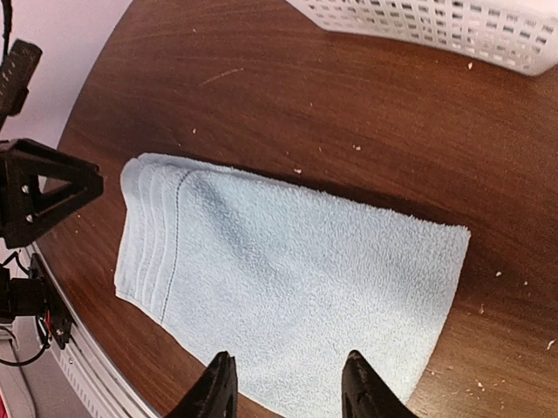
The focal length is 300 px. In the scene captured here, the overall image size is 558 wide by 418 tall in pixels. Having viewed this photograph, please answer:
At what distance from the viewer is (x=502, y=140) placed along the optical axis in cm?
15.9

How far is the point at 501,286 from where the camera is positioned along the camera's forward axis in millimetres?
147

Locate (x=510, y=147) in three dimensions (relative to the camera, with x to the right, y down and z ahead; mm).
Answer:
(154, -40, 156)

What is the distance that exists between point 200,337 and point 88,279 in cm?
21.3

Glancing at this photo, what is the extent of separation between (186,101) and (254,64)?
0.08 metres

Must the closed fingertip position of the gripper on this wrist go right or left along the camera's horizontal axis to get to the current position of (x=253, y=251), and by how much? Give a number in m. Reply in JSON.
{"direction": "left", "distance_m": 0.023}

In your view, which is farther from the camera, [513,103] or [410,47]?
[410,47]

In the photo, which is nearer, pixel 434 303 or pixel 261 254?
pixel 434 303

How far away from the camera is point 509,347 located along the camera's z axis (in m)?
0.14

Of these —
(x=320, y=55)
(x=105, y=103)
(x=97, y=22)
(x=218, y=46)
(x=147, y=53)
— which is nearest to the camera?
(x=320, y=55)

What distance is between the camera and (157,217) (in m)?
0.26

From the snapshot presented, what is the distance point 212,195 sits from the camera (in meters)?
0.22

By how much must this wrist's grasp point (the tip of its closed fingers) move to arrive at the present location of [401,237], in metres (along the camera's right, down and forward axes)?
(0.067, -0.037, 0.070)

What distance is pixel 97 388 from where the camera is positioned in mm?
288

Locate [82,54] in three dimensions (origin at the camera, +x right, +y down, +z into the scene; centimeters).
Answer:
(-39.1, -29.8, 42.9)

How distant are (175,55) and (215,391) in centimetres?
36.1

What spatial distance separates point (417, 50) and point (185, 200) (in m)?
0.22

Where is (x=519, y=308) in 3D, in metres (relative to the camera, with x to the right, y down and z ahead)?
(0.150, 0.065, 0.139)

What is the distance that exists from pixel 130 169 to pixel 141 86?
139 mm

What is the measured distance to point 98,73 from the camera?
416 mm

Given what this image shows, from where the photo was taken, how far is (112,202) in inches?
12.50

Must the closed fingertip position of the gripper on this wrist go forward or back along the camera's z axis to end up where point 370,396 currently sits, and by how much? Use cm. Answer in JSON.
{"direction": "back", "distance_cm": 2.9}

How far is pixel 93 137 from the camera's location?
1.216ft

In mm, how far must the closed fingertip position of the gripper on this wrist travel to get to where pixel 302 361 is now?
111

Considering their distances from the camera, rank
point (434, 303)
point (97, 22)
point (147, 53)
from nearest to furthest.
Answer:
point (434, 303) → point (147, 53) → point (97, 22)

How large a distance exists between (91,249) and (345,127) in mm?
338

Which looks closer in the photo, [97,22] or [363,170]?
[363,170]
